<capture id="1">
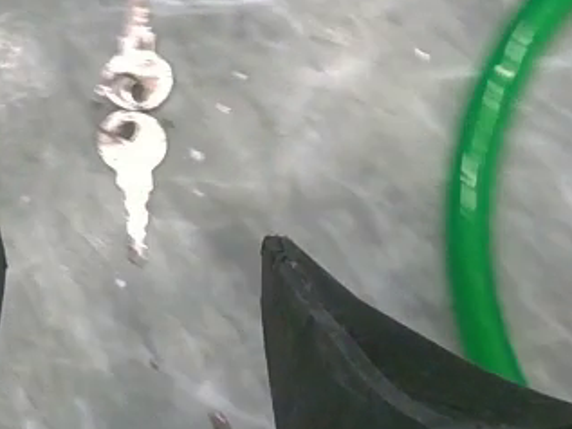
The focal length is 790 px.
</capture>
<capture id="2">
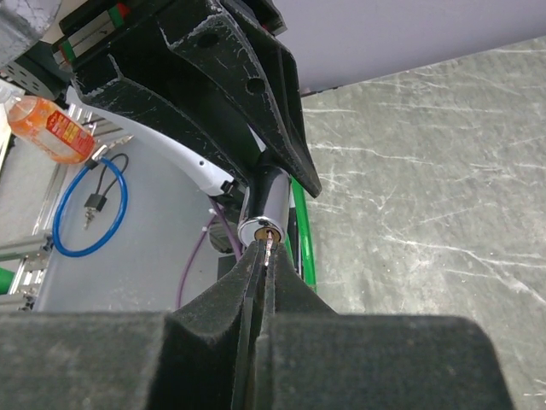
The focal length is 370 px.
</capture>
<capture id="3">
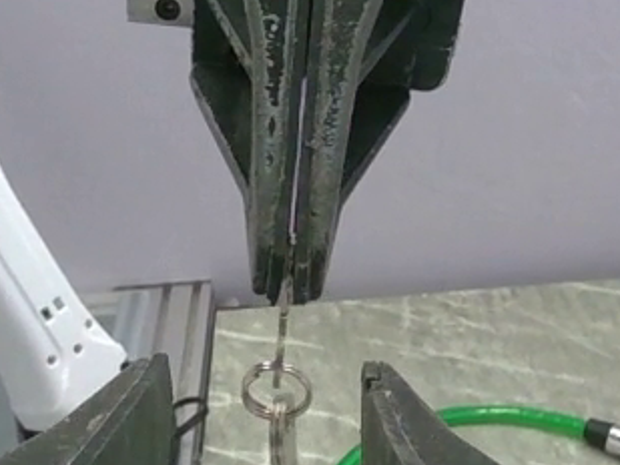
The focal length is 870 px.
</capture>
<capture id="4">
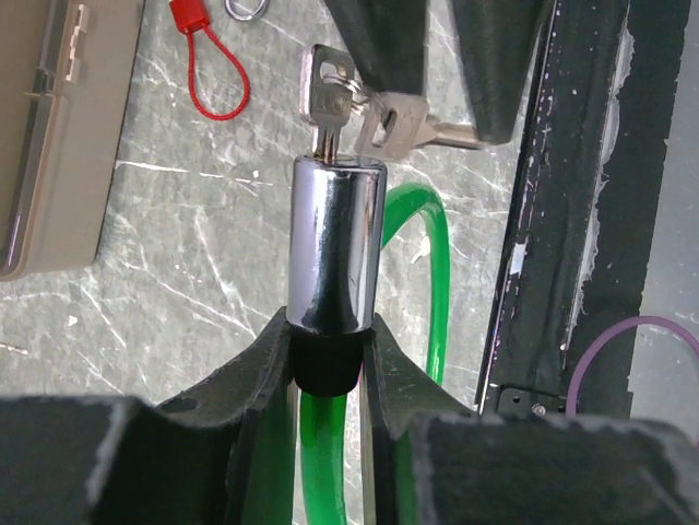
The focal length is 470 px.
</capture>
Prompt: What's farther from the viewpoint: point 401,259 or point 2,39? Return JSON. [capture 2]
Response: {"result": "point 401,259"}

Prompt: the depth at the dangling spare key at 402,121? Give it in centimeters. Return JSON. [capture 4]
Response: {"result_cm": 12.1}

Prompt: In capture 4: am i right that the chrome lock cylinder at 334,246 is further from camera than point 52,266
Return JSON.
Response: {"result": false}

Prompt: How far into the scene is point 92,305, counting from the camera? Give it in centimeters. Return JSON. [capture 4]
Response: {"result_cm": 51.2}

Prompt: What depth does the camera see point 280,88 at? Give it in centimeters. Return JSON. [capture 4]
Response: {"result_cm": 48.8}

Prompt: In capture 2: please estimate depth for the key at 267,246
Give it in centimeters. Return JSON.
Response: {"result_cm": 13.7}

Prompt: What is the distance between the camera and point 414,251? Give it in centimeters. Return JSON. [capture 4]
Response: {"result_cm": 45.8}

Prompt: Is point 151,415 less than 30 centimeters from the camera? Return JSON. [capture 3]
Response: {"result": true}

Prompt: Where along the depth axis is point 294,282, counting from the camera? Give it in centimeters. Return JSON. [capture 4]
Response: {"result_cm": 11.1}

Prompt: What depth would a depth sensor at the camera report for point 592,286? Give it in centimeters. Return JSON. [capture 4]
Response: {"result_cm": 42.4}

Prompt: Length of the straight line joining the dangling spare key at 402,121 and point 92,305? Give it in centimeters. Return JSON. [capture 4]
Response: {"result_cm": 49.6}

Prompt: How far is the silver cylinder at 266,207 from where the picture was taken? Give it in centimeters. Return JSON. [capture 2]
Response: {"result_cm": 16.2}

